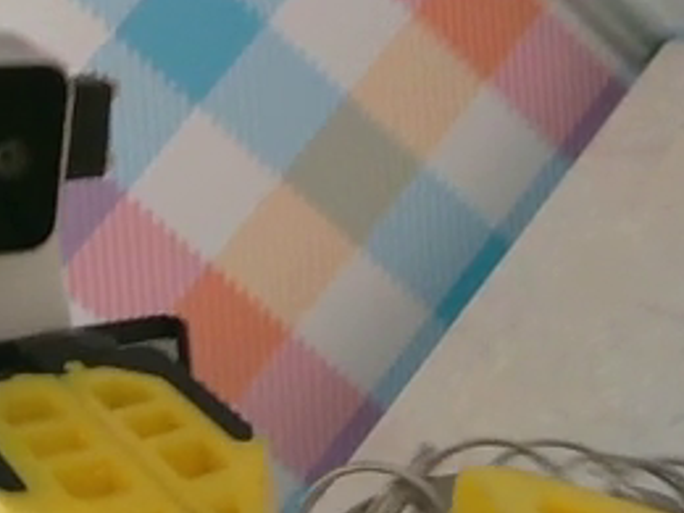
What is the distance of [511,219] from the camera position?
905mm

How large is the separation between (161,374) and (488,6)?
0.72 m

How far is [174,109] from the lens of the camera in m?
0.78

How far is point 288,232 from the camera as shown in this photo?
0.83 meters

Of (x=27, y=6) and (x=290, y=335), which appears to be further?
(x=290, y=335)

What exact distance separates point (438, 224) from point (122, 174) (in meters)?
0.27

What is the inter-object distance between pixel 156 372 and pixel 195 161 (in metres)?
0.60

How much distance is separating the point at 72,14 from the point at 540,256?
0.39m

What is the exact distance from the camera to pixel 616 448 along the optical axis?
606 mm

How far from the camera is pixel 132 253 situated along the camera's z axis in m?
0.79

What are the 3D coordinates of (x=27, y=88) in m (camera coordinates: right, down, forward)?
(-0.061, -0.032, 0.193)

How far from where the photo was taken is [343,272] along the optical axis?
2.799 ft

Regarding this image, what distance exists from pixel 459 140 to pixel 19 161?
70.2 cm

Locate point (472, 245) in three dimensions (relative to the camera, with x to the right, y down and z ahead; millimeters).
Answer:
(106, -11, 894)

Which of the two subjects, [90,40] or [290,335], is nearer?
[90,40]

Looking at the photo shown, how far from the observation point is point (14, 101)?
192 mm

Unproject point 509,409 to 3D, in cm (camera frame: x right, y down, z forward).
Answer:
(10.4, 9.6, 70.1)

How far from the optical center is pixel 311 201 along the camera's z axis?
835mm

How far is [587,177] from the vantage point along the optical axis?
0.81 meters

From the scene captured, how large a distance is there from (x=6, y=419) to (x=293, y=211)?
65.4 cm
